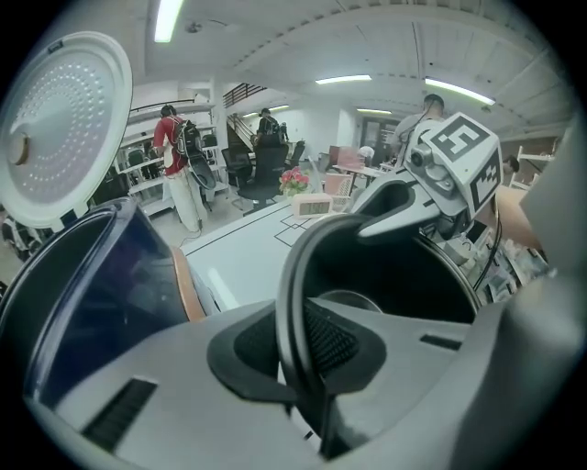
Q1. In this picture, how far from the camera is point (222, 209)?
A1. Around 2.26 m

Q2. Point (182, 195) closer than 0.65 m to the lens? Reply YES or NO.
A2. NO

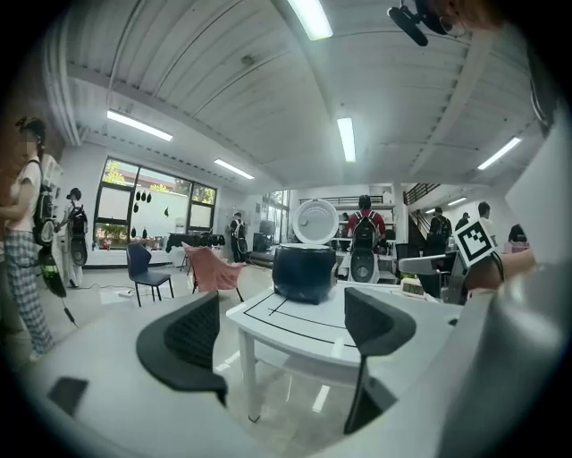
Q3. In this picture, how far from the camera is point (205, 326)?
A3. Around 0.06 m

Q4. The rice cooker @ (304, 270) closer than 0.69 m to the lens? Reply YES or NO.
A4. YES

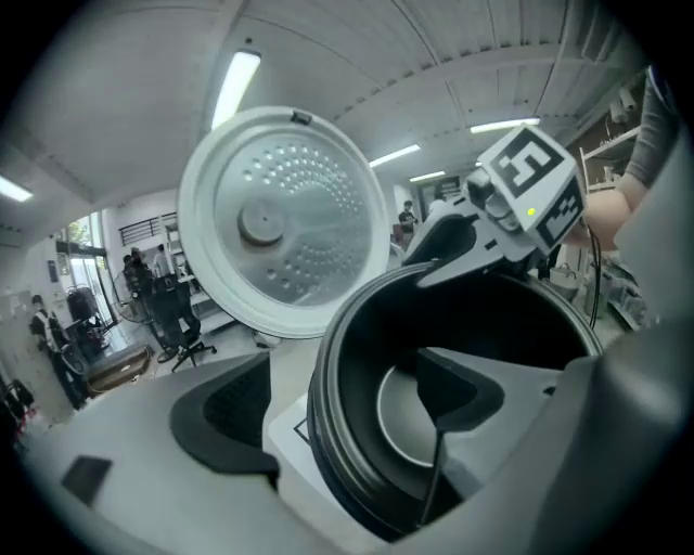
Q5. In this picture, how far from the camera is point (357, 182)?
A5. Around 0.23 m

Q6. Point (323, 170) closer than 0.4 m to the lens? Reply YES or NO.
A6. YES

